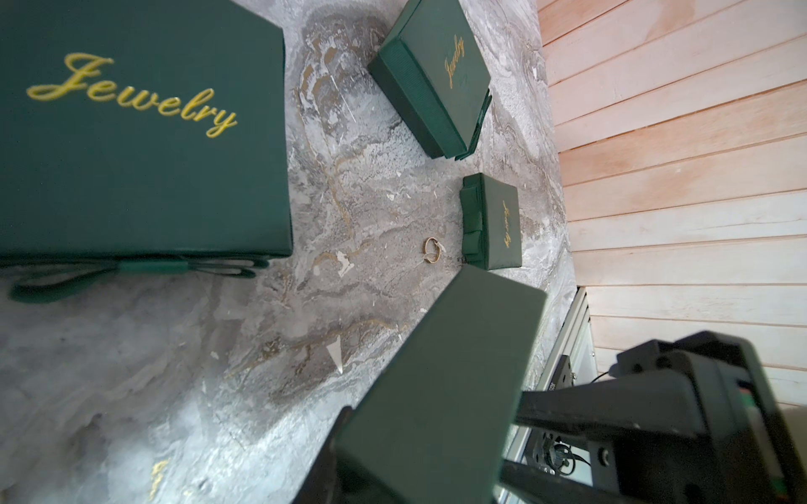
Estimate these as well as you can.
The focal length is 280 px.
### I need to line up with the smaller green box at (489,198). How far sideways?
Close to 86 mm to the right.

### The smaller green box at (489,198) — how far ahead of the fingertips along the approach axis?
About 193 mm.

### Is the separation between the small green box at (427,67) and the tool tip below 300 mm?
yes

